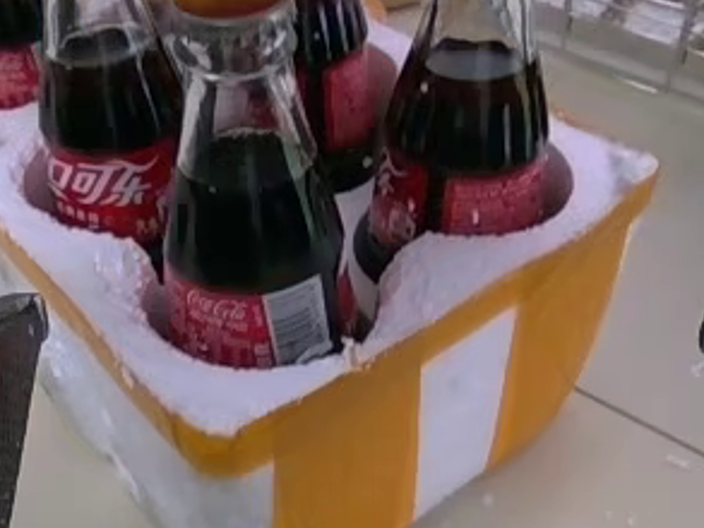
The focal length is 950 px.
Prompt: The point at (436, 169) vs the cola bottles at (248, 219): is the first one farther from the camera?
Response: yes

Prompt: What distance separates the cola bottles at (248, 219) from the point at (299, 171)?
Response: 1.6 cm

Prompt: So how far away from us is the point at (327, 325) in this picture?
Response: 23.5 cm

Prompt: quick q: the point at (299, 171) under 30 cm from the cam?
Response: yes

